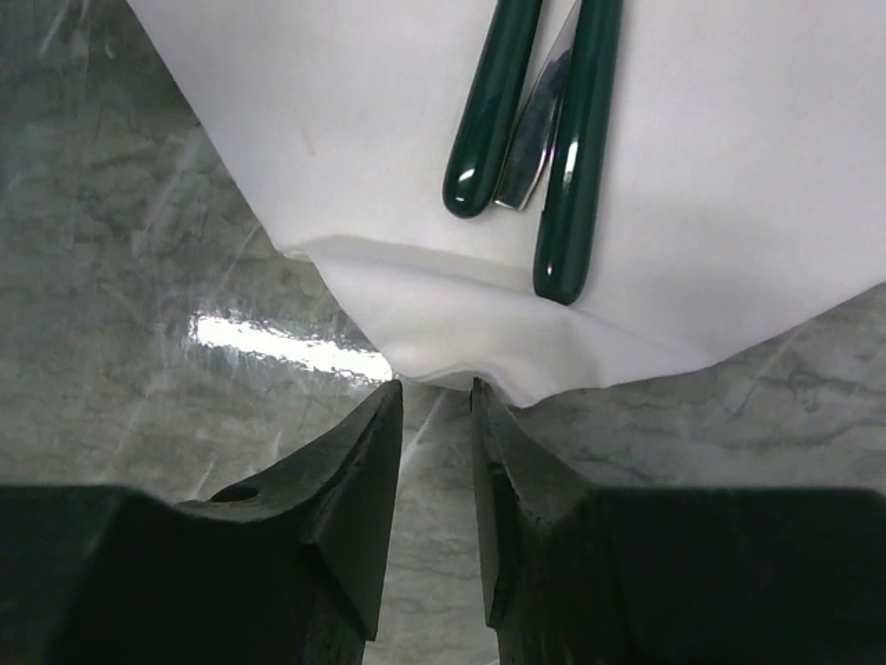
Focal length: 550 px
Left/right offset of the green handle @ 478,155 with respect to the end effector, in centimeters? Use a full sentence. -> The lateral shift required before the jaws line up with the green handle @ 478,155 is 1.2cm to the right.
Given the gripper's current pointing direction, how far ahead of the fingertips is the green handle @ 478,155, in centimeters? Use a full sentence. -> The along-axis distance from the fingertips to the green handle @ 478,155 works out to 4.8cm.
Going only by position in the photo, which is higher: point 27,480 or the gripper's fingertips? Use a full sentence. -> In the photo, the gripper's fingertips appear higher than point 27,480.
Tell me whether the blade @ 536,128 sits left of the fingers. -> No
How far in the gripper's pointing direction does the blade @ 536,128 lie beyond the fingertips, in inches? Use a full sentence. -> In the gripper's forward direction, the gap from the tips to the blade @ 536,128 measures 2.2in.
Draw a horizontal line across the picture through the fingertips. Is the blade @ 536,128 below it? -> No.
